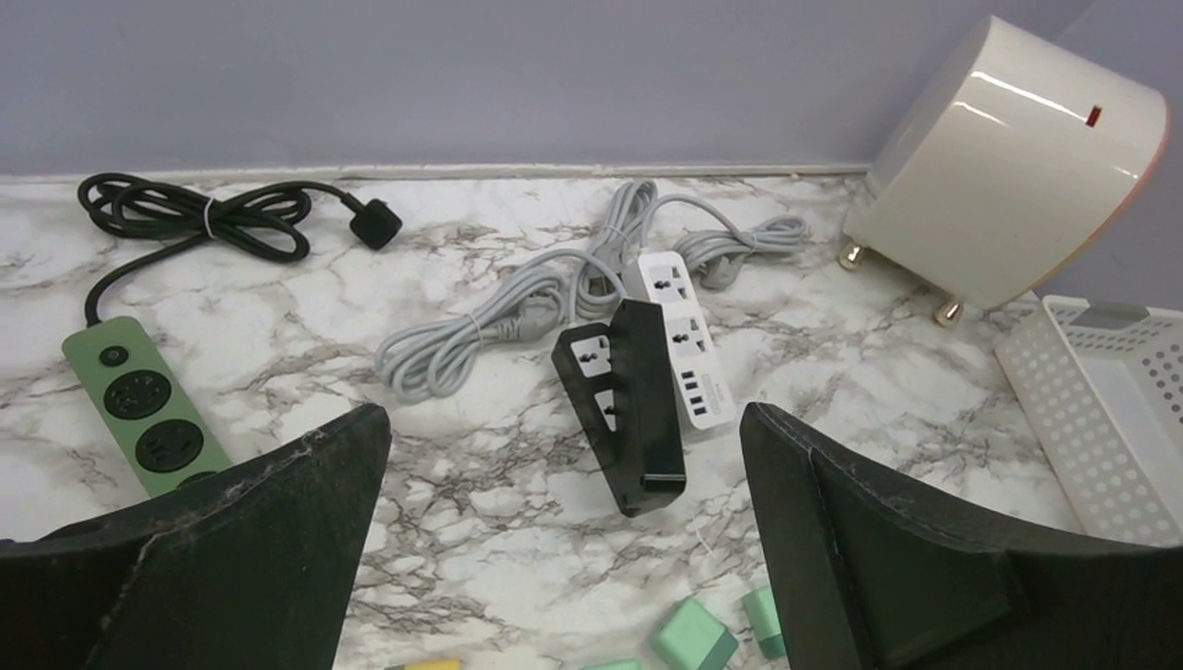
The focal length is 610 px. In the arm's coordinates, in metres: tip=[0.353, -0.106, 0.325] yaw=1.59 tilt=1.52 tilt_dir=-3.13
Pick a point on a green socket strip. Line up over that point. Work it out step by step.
Green socket strip: pixel (158, 429)
Going straight down, the gripper lands at: (468, 651)
Error right in the picture ≈ -0.215 m
Error up in the picture ≈ 0.114 m
Picture right, in the arm's axes = (cos(yaw), sin(yaw)) = (cos(1.59), sin(1.59)) = (-0.019, 1.000)
Picture up, in the arm's axes = (-sin(yaw), cos(yaw)) = (-1.000, -0.019)
Move = error right × picture right + error up × picture up = -0.215 × (-0.019, 1.000) + 0.114 × (-1.000, -0.019) = (-0.110, -0.217) m
Goal = tip + move = (0.353, -0.106) + (-0.110, -0.217) = (0.243, -0.323) m
Distance to move = √((-0.110)² + (-0.217)²) = 0.243 m
Lined up to begin with (within 0.02 m)? 0.243 ≥ 0.02, so no
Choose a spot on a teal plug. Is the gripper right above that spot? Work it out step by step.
Teal plug: pixel (696, 642)
Going straight down, the gripper lands at: (468, 651)
Error right in the picture ≈ 0.148 m
Error up in the picture ≈ 0.006 m
Picture right, in the arm's axes = (cos(yaw), sin(yaw)) = (cos(1.59), sin(1.59)) = (-0.019, 1.000)
Picture up, in the arm's axes = (-sin(yaw), cos(yaw)) = (-1.000, -0.019)
Move = error right × picture right + error up × picture up = 0.148 × (-0.019, 1.000) + 0.006 × (-1.000, -0.019) = (-0.009, 0.148) m
Goal = tip + move = (0.353, -0.106) + (-0.009, 0.148) = (0.344, 0.042) m
Distance to move = √((-0.009)² + 0.148²) = 0.148 m
Lined up (within 0.02 m)? 0.148 ≥ 0.02, so no
